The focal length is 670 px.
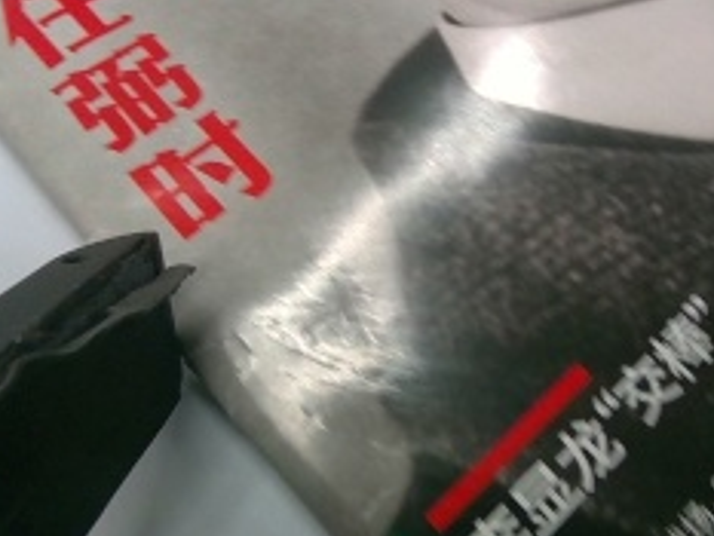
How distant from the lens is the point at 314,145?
0.10m

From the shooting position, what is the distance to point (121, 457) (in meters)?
0.08

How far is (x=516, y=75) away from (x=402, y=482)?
6.3cm

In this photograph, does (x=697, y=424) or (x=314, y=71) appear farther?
(x=314, y=71)

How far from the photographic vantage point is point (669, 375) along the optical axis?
0.09 m

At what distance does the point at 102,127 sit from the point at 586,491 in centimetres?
8.6

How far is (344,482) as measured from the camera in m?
0.09

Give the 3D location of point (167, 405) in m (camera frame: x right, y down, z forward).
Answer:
(-0.023, 0.017, 0.086)

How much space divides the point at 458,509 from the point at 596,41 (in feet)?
0.25

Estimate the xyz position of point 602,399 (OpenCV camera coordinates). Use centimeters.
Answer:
(3.3, 1.8, 8.6)

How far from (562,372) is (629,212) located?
26 millimetres

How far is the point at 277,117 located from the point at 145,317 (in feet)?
0.13

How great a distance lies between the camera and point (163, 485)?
9.8 cm

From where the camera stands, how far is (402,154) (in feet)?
0.33

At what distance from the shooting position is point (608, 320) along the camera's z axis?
0.292ft

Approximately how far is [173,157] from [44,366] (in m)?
0.04

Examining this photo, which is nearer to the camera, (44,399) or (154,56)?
(44,399)

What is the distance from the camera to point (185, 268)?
0.09 meters

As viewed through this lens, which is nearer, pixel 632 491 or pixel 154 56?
pixel 632 491

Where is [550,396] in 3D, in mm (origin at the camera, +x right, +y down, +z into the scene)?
(26, 17, 87)

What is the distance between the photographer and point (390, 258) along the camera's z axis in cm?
9.4
